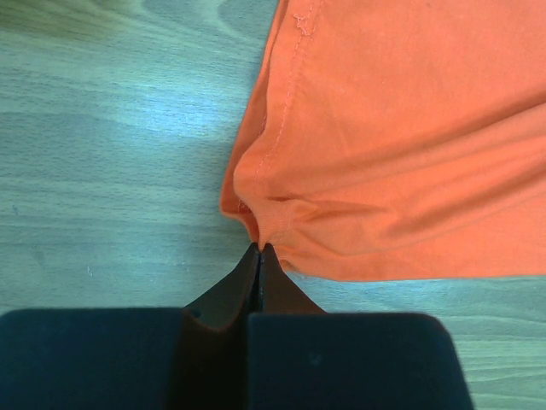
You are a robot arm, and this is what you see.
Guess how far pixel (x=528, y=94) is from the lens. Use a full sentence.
Relative to the camera, pixel (x=528, y=94) sits at a depth of 7.6 in.
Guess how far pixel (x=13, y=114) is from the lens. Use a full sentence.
Relative to the camera, pixel (x=13, y=114) sits at a depth of 6.3 in.
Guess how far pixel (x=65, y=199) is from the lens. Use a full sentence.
Relative to the camera, pixel (x=65, y=199) sits at a depth of 6.7 in.
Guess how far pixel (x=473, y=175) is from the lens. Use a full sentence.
Relative to the camera, pixel (x=473, y=175) sits at a depth of 7.7 in.
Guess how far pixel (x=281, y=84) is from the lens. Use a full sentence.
Relative to the camera, pixel (x=281, y=84) sits at a depth of 6.8 in.
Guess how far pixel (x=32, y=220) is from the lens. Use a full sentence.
Relative to the camera, pixel (x=32, y=220) sits at a depth of 6.7 in.
